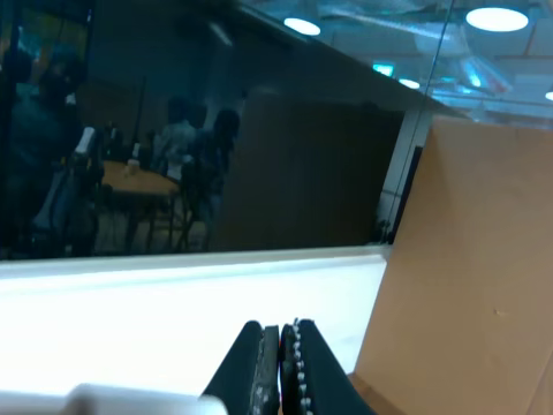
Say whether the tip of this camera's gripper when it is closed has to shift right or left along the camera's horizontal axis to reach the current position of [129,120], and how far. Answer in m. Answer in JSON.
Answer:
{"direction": "left", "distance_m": 0.216}

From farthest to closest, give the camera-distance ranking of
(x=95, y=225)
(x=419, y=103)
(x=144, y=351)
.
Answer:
(x=419, y=103) > (x=144, y=351) > (x=95, y=225)

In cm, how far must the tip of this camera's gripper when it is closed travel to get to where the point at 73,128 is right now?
51.7

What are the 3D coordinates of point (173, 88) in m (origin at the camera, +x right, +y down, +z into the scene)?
(-0.159, -0.184, 0.579)

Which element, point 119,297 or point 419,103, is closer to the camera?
point 119,297

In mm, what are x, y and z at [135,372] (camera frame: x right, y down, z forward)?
(-236, 277, 627)

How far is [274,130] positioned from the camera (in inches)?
28.70

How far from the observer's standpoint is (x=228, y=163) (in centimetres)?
68.4

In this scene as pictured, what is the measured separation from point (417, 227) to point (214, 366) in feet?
2.013

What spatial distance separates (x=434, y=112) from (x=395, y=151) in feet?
0.667

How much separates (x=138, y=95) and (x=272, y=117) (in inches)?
10.10

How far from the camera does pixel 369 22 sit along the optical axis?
2.649 feet

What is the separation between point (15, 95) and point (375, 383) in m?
1.064

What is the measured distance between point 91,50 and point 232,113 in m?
0.238

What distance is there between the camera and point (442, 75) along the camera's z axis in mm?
1055

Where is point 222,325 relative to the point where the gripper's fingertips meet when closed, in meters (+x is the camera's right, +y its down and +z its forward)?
(-0.104, 0.194, 0.629)

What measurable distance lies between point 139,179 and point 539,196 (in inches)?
31.47

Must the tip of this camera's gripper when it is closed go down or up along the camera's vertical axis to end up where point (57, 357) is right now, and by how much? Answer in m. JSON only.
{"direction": "down", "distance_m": 0.181}

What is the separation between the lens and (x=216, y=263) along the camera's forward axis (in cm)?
68.6

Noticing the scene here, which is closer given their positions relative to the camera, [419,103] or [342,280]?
[342,280]

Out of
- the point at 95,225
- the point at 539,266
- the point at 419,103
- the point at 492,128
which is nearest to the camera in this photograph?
the point at 95,225

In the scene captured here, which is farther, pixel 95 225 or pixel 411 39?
pixel 411 39

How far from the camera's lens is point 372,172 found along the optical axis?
97.4 centimetres

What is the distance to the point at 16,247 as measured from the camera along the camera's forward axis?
506 millimetres

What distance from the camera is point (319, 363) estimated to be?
6.9cm

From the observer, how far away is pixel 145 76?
549 millimetres

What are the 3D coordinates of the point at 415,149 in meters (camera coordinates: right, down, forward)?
(0.395, -0.166, 1.058)
